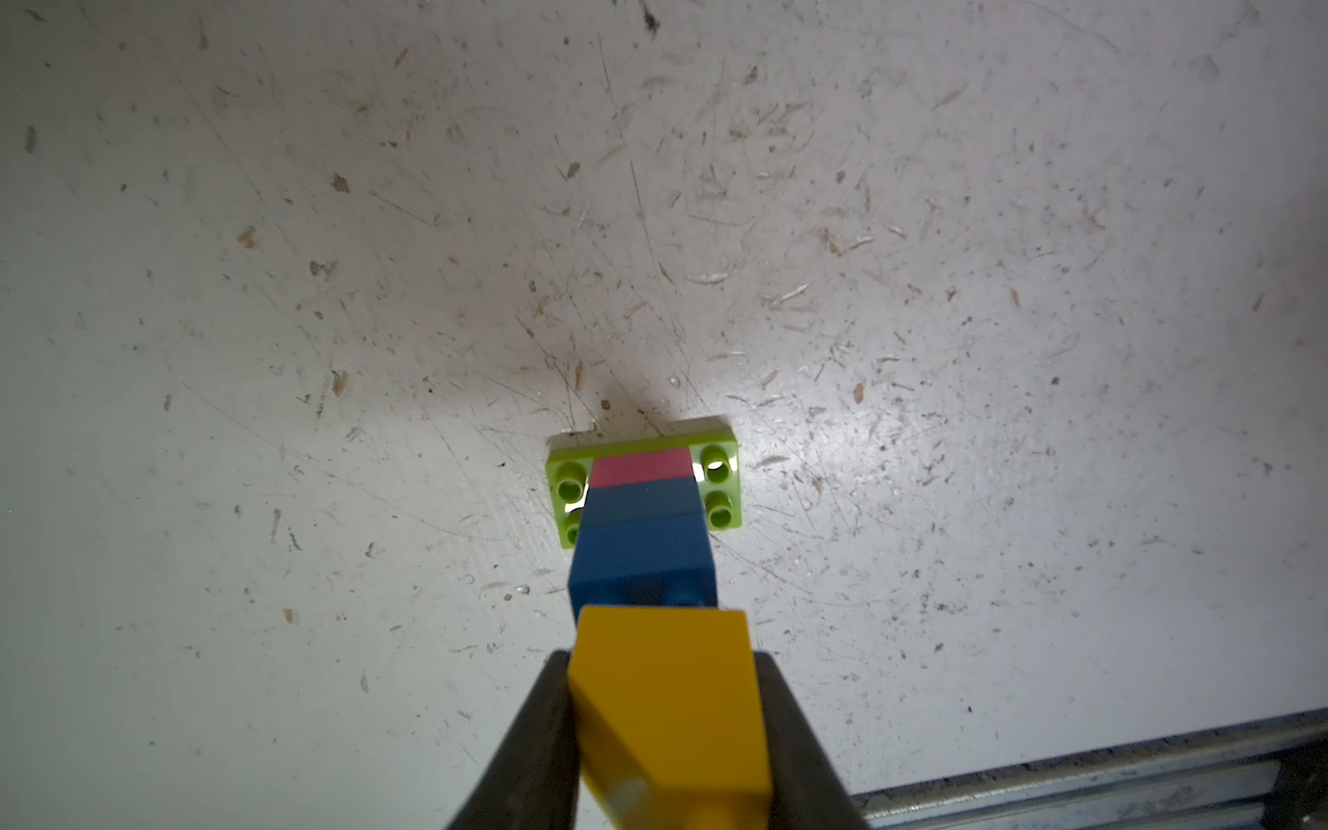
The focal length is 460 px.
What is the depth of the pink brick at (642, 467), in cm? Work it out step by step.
Physical size ≈ 3.1 cm
Edge pixels: (590, 474), (692, 461)
Size in the image = √((692 − 590)² + (474 − 461)²) = 103 px
Depth = focal length × physical size ÷ size in the image = 460 × 3.1 ÷ 103 = 13.8 cm
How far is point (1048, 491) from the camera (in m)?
0.172
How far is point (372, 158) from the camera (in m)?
0.127
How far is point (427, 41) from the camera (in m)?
0.119
